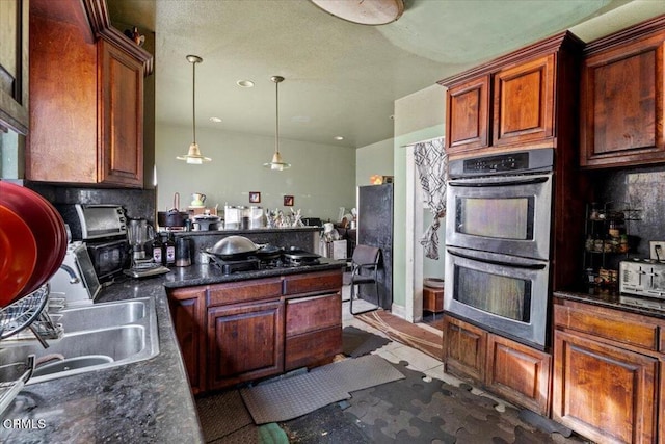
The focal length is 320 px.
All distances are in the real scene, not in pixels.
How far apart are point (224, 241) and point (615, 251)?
8.48 feet

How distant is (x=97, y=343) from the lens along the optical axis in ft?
4.40

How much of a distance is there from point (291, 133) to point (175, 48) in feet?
11.0

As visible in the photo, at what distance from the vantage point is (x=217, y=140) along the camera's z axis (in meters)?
5.93

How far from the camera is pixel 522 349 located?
209 centimetres

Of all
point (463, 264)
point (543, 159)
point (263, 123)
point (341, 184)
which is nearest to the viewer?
point (543, 159)

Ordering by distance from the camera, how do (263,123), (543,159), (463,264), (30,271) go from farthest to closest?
(263,123) → (463,264) → (543,159) → (30,271)

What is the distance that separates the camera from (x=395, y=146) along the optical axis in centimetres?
408

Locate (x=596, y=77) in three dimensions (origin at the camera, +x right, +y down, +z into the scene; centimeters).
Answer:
(160, -87, 197)

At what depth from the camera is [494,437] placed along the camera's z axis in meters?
1.92

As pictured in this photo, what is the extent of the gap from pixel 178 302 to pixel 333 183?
5.43 meters

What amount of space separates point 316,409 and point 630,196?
2.47 meters

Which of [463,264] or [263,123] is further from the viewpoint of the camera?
[263,123]

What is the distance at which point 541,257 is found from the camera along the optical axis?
6.44ft

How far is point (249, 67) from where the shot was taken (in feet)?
10.5

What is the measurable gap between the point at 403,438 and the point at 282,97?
3.74 m

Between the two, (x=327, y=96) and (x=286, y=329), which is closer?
(x=286, y=329)

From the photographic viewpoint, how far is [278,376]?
251cm

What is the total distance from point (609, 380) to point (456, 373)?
3.28 ft

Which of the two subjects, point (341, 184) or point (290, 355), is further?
point (341, 184)

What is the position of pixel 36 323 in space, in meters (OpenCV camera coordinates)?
(-1.02, 0.35, 1.12)

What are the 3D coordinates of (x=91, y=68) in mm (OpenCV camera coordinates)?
(-1256, -803, 1696)

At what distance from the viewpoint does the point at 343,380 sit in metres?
2.51
